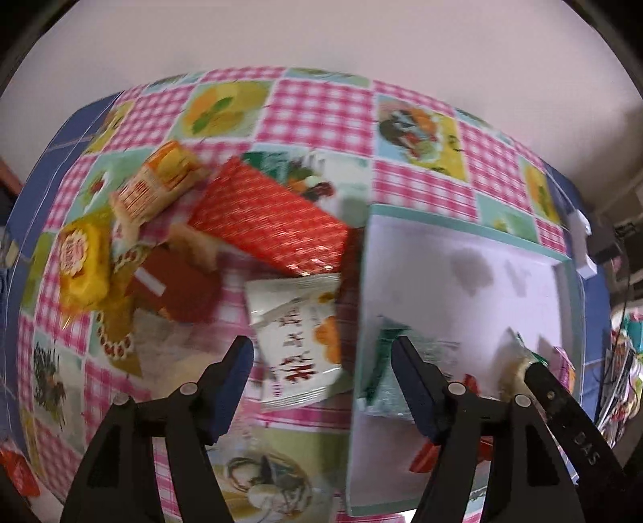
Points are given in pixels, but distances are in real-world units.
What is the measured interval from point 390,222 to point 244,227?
0.372 feet

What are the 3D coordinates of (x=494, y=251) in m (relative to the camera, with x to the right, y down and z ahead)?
(0.180, -0.026, 0.209)

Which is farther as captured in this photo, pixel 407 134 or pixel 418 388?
pixel 407 134

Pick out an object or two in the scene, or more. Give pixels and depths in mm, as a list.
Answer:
- white packet [299, 342]: 155 mm

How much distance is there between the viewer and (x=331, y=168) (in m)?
0.222

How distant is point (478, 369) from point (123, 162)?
1.460 ft

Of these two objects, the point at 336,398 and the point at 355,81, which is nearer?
the point at 336,398

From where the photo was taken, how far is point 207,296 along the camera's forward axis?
0.159m

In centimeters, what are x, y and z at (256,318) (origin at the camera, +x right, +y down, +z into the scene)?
(-4.3, 2.9, 16.2)

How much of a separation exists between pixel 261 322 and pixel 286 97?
26.2 cm

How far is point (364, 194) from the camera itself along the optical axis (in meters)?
0.217

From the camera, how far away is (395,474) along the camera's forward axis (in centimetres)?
14.2

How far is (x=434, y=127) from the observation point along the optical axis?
252mm

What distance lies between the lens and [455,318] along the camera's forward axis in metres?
0.186

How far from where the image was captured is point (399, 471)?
0.471 ft

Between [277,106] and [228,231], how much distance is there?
19.0cm

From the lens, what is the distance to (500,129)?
11.18 inches

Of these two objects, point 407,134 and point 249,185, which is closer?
point 249,185
